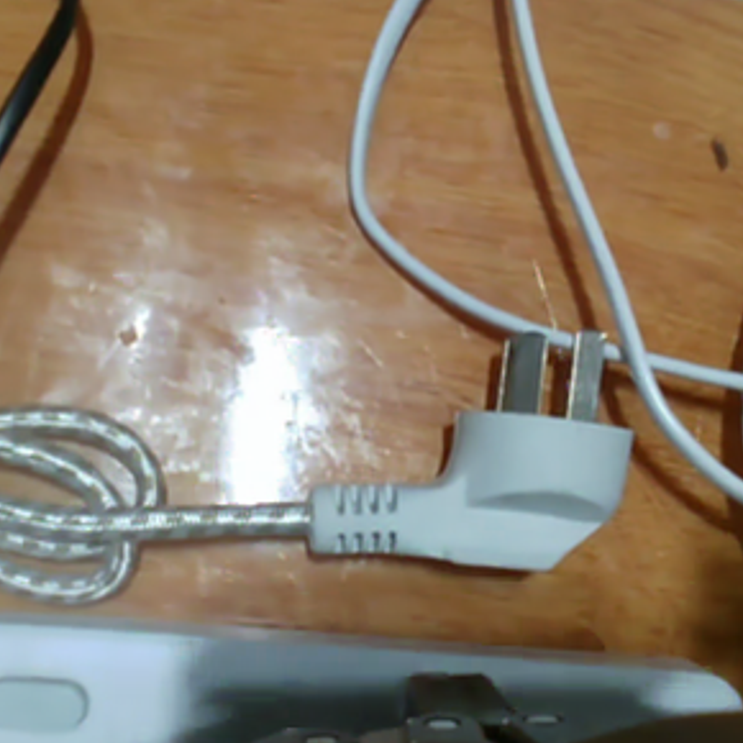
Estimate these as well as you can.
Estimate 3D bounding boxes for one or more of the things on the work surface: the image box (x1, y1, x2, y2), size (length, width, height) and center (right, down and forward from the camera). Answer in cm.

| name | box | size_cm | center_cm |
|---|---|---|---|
| white power plug | [310, 331, 633, 571] | [7.4, 4.1, 3.4] | [2.5, 2.4, 25.1] |

